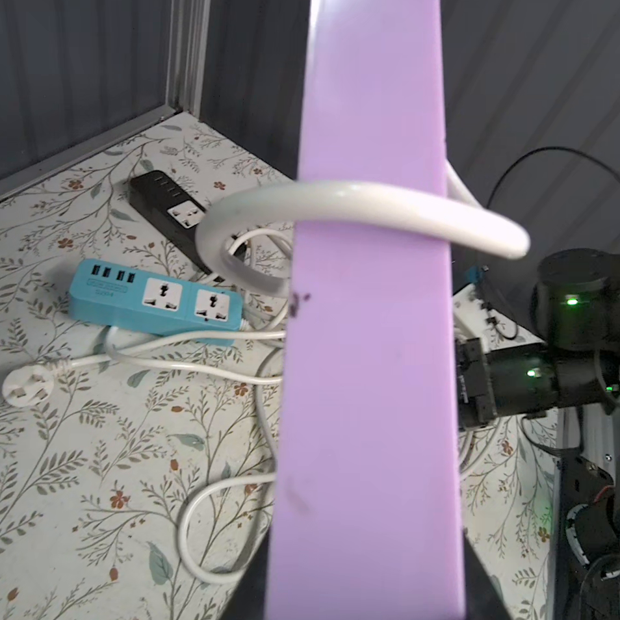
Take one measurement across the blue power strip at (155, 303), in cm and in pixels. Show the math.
True span ≈ 5.8 cm
Endpoints: (149, 333), (161, 274)
Apparent span = √((161 - 149)² + (333 - 274)²) = 60 px
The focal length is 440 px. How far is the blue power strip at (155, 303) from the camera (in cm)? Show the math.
Distance = focal length × true span / apparent span = 440 × 5.8 / 60 = 42.5 cm
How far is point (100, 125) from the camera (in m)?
0.618
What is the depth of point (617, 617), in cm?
44.9
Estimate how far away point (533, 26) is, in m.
0.503
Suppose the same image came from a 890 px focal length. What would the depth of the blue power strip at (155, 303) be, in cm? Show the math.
Distance = focal length × true span / apparent span = 890 × 5.8 / 60 = 86.0 cm
